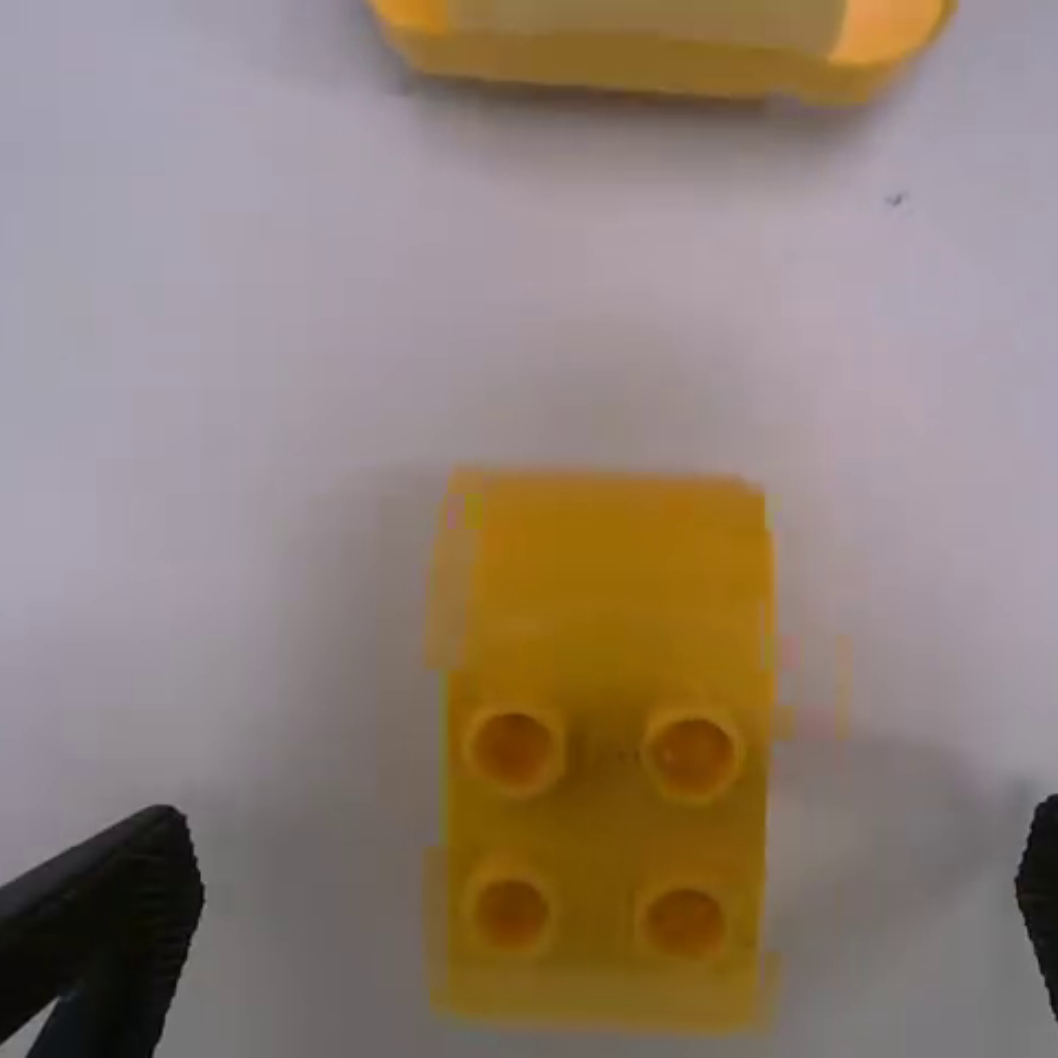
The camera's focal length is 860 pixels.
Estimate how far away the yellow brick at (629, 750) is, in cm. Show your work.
True span ≈ 3.1 cm
Endpoints: (444, 748), (770, 753)
Apparent span = √((770 - 444)² + (753 - 748)²) = 326 px
Depth = focal length × true span / apparent span = 860 × 3.1 / 326 = 8.2 cm
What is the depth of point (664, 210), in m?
0.095
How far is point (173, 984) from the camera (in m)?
0.090
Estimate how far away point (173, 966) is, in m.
0.090
